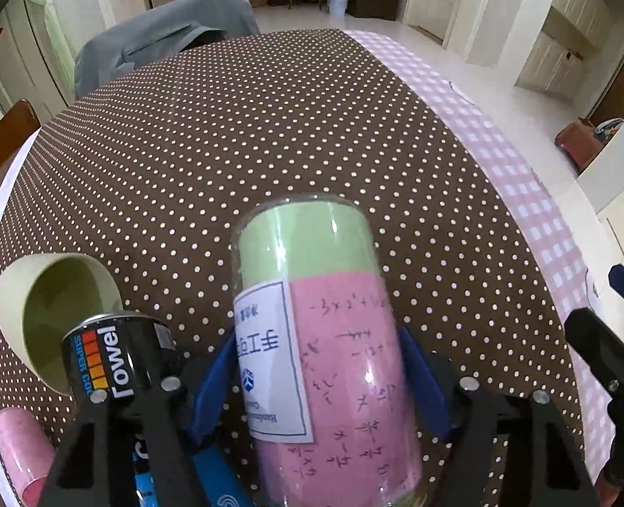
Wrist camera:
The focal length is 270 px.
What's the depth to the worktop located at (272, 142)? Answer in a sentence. From where the picture was taken, the worktop located at (272, 142) is about 20.3 cm away.
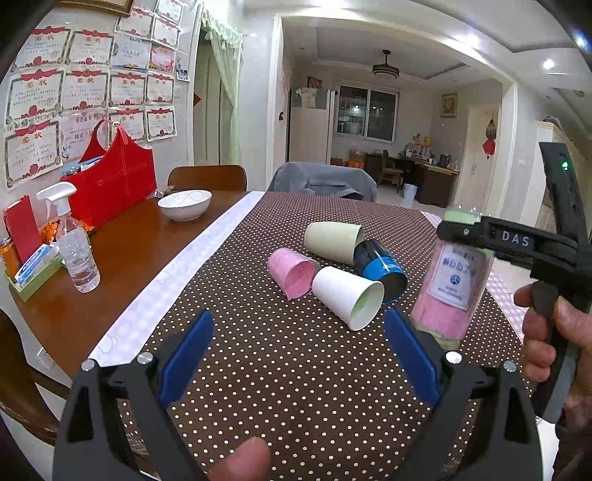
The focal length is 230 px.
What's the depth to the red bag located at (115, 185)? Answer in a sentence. From where the picture was taken, the red bag located at (115, 185) is about 59.5 cm away.
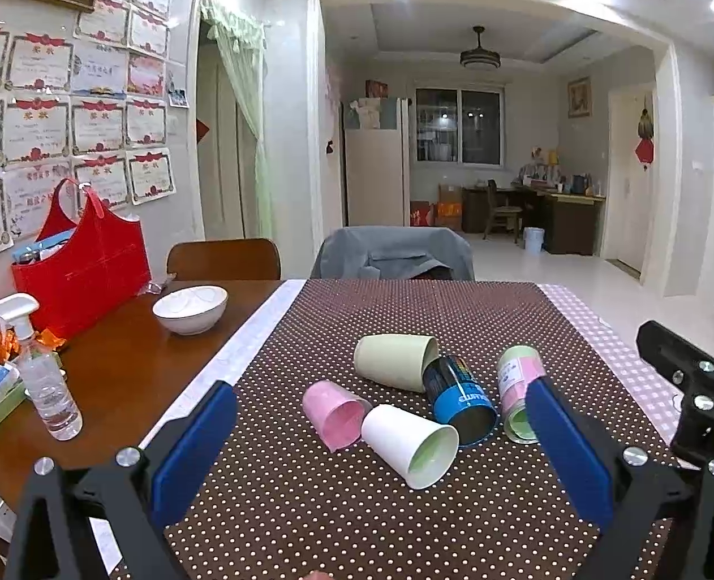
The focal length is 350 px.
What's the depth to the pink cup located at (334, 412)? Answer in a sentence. From where the picture was taken, the pink cup located at (334, 412) is about 36.6 cm away.
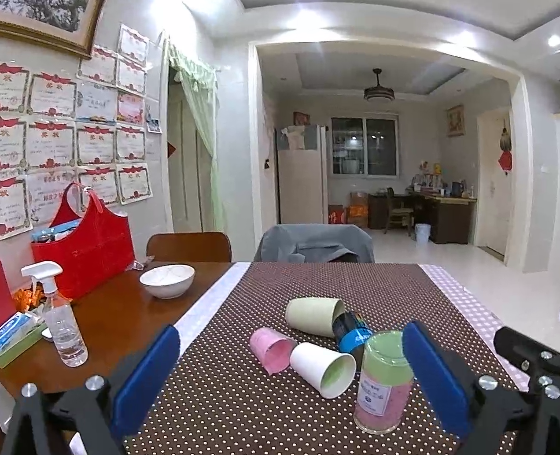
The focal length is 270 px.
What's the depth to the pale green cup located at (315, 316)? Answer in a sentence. From where the picture was taken, the pale green cup located at (315, 316) is about 49.1 cm away.
